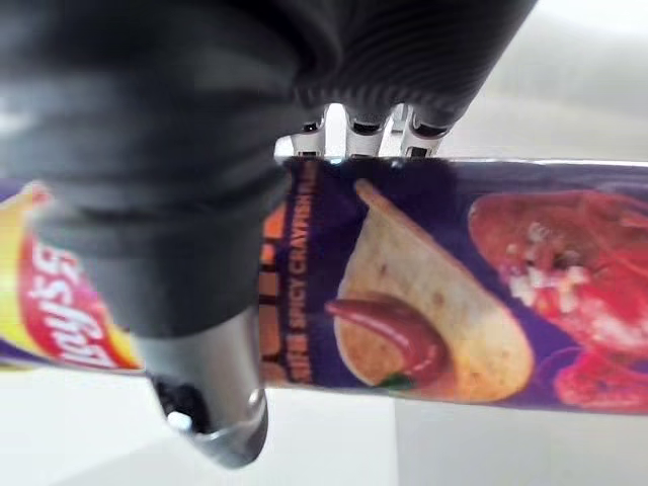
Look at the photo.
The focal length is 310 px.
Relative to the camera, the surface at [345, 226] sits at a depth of 81 millimeters.
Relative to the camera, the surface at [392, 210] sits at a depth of 82 millimeters.
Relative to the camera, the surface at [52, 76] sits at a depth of 40 millimeters.
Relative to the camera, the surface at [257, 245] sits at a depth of 65 millimeters.
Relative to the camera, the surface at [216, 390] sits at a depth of 71 millimeters.
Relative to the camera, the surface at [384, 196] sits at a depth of 83 millimeters.
